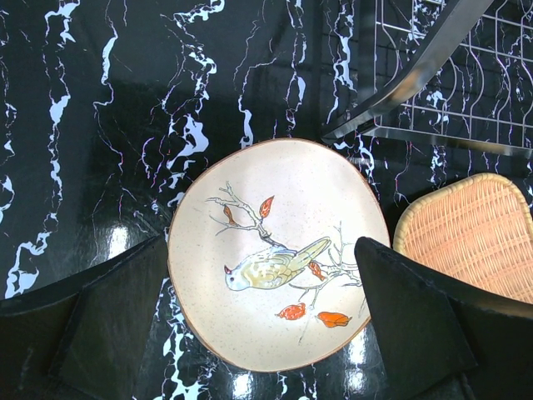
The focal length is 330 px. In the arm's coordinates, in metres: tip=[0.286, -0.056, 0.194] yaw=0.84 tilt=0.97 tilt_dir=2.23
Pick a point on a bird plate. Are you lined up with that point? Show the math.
Bird plate: at (267, 227)
Where the gripper would land if it went straight down: (223, 237)
Error right in the picture: about 0.039 m
Error up in the picture: about 0.010 m
Picture right, in the arm's axes = (cos(yaw), sin(yaw)) = (cos(0.84), sin(0.84)) = (0.667, 0.745)
Picture up, in the arm's axes = (-sin(yaw), cos(yaw)) = (-0.745, 0.667)
Move = error right * picture right + error up * picture up = 0.039 * (0.667, 0.745) + 0.010 * (-0.745, 0.667) = (0.019, 0.036) m
New position = tip + move = (0.286, -0.056) + (0.019, 0.036) = (0.305, -0.020) m
Length of the move = sqrt(0.019^2 + 0.036^2) = 0.041 m
Lined up (within 0.02 m)? 0.041 >= 0.02, so no
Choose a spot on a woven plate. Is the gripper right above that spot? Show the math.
Woven plate: at (469, 229)
Where the gripper would land if it went straight down: (223, 237)
Error right in the picture: about 0.305 m
Error up in the picture: about 0.010 m
Picture right, in the arm's axes = (cos(yaw), sin(yaw)) = (cos(0.84), sin(0.84)) = (0.667, 0.745)
Picture up, in the arm's axes = (-sin(yaw), cos(yaw)) = (-0.745, 0.667)
Move = error right * picture right + error up * picture up = 0.305 * (0.667, 0.745) + 0.010 * (-0.745, 0.667) = (0.196, 0.234) m
New position = tip + move = (0.286, -0.056) + (0.196, 0.234) = (0.482, 0.178) m
Length of the move = sqrt(0.196^2 + 0.234^2) = 0.305 m
Lined up (within 0.02 m)? 0.305 >= 0.02, so no
